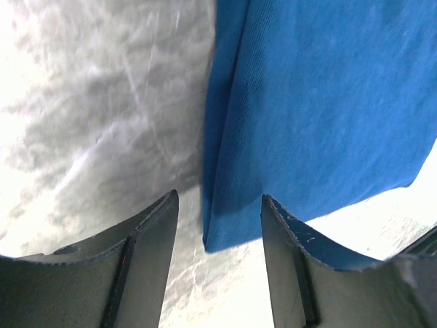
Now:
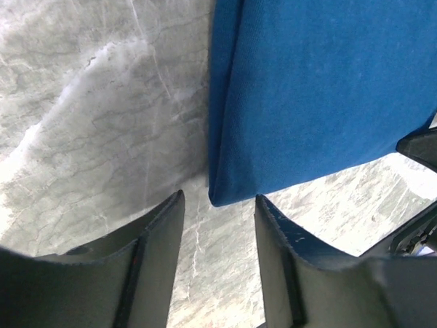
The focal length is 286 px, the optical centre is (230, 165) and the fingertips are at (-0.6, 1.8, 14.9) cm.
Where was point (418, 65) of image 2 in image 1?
[404, 115]
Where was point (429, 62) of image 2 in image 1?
[415, 111]
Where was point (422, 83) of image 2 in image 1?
[410, 130]
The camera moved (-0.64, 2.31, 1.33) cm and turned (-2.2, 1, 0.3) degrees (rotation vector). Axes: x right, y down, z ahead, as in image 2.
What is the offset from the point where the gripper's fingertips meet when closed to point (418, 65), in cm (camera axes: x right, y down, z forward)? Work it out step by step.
Match in image 1: (404, 115)
Lens distortion: small
Without the rotation = (404, 115) rotated by (2.2, -1, -0.3) degrees = (398, 103)
Disparity in y = 103 - 65 = 38 px
Pixels from centre = 103 - 165 = -62 px
Depth = (focal length * move down - pixels from centre * move ahead) / disparity = (286 * 2.31 - (-62) * 1.33) / 38 = (660.66 - (-82.46)) / 38 = 743.12 / 38 = 19.6 cm
Right of the camera: about 13.1 cm
Down from the camera: about -6.9 cm
From the fingertips = (right, down, depth) - fingertips = (13.1, -6.9, 19.6) - (-0.6, 1.8, 14.9) = (13.7, -8.7, 4.7) cm
If I closed now, would that point be between the fingertips? no
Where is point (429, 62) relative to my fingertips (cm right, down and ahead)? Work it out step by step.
Match in image 1: (415, 111)
Lens distortion: small
Without the rotation = (415, 111) rotated by (2.2, -1, -0.3) degrees = (409, 99)
Disparity in y = 99 - 62 = 37 px
Pixels from centre = 99 - 165 = -66 px
Depth = (focal length * move down - pixels from centre * move ahead) / disparity = (286 * 2.31 - (-66) * 1.33) / 37 = (660.66 - (-87.78)) / 37 = 748.44 / 37 = 20.2 cm
Right of the camera: about 14.3 cm
Down from the camera: about -7.4 cm
From the fingertips = (right, down, depth) - fingertips = (14.3, -7.4, 20.2) - (-0.6, 1.8, 14.9) = (14.9, -9.2, 5.3) cm
If I closed now, would that point be between the fingertips? no
